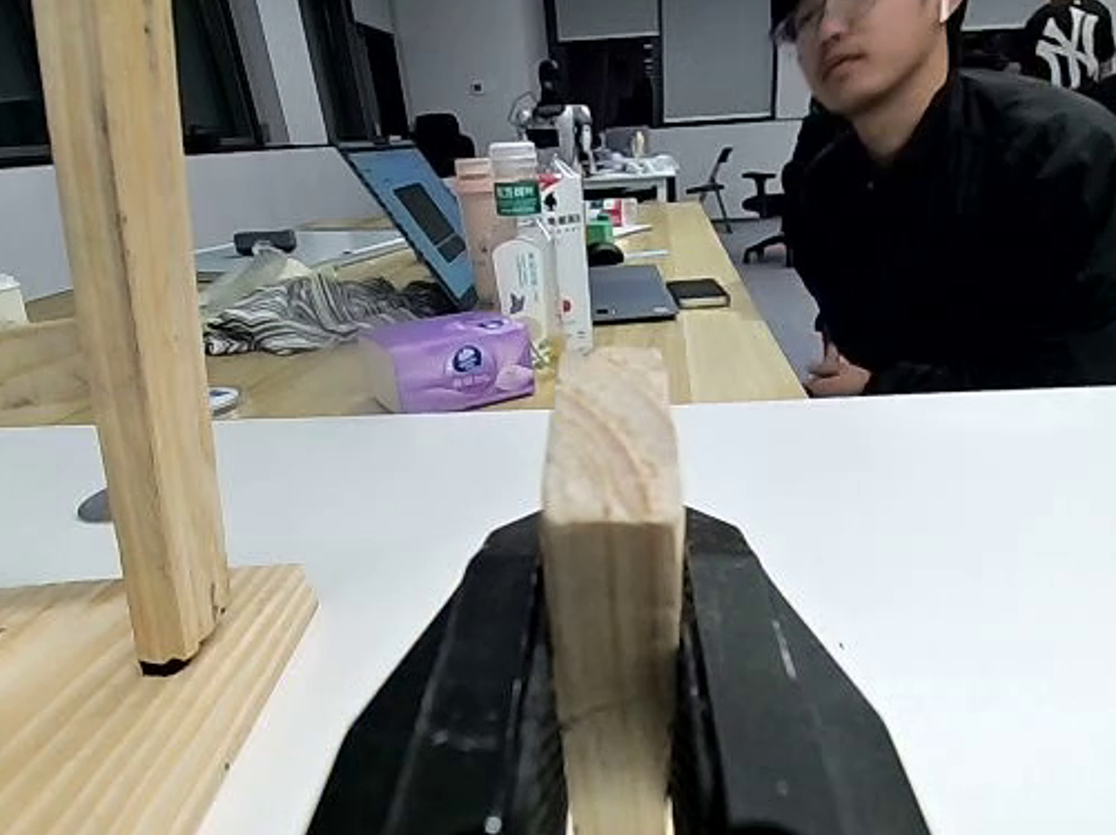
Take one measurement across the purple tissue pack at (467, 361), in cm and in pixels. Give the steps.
Physical size: about 14.2 cm
Edge pixels: (368, 375), (532, 352)
Size in the image = sqrt((532 - 368)^2 + (375 - 352)^2) = 166 px
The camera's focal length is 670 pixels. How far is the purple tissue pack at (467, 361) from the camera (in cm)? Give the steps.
Depth = focal length * physical size / size in the image = 670 * 14.2 / 166 = 57.3 cm
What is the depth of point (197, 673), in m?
0.246
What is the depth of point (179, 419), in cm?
22.9
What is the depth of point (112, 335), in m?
0.206
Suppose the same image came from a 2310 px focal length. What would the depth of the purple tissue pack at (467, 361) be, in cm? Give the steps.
Depth = focal length * physical size / size in the image = 2310 * 14.2 / 166 = 197.6 cm
